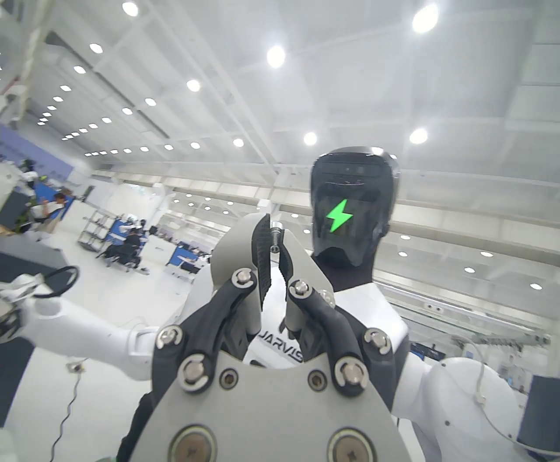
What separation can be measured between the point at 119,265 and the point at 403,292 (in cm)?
748.3

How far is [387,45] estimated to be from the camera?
2.487 m

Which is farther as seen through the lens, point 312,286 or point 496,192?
point 496,192

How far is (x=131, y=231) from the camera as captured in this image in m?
4.935

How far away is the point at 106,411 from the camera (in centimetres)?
127.4

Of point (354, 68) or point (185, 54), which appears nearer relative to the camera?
point (354, 68)

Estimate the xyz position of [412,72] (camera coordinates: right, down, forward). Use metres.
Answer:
(1.873, -2.167, 2.635)

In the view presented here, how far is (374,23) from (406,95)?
1069 mm

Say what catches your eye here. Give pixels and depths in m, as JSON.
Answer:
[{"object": "small silver bolt", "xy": [274, 236], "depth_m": 0.127}]

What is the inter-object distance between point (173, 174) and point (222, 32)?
5311 millimetres

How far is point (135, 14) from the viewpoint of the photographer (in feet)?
10.566

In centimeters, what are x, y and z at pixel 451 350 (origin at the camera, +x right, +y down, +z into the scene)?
(491.6, 321.0, 540.5)

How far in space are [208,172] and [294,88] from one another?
4.448 meters

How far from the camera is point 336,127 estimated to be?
3.842m

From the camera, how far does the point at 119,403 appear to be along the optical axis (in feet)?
4.592

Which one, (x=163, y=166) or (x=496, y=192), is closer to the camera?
(x=496, y=192)

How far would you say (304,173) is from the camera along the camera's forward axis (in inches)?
211.32

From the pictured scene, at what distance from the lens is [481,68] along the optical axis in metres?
2.235
